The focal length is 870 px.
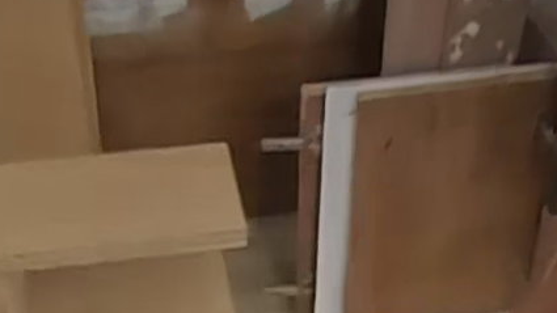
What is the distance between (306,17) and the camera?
61.92 inches

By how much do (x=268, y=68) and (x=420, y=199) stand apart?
14.73 inches

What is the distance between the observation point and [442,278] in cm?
171.6

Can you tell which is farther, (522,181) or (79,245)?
(522,181)

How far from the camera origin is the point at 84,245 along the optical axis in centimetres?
116.1

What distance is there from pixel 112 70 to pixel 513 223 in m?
0.81

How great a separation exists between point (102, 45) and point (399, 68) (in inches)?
20.18

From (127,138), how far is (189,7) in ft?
1.10

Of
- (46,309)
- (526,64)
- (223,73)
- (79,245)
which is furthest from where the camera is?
(223,73)

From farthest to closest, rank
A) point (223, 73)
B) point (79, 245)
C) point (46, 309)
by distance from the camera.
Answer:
1. point (223, 73)
2. point (46, 309)
3. point (79, 245)

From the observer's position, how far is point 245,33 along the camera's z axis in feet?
5.17

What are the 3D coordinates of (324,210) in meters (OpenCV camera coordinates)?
(0.083, 0.098, 1.581)

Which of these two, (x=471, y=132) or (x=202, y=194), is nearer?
(x=202, y=194)

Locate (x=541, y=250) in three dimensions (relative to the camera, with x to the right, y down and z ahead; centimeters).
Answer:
(50.8, 18.3, 171.0)

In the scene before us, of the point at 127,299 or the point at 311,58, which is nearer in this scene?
the point at 127,299

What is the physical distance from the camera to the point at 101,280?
52.86 inches

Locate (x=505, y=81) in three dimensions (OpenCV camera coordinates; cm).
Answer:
(38.3, -12.6, 149.7)

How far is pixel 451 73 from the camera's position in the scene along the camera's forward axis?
58.86 inches

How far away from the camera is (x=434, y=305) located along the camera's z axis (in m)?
1.75

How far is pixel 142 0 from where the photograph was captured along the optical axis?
1.46 meters

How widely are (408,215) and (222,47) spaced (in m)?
0.46

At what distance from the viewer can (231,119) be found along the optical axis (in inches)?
68.61

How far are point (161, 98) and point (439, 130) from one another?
1.710ft
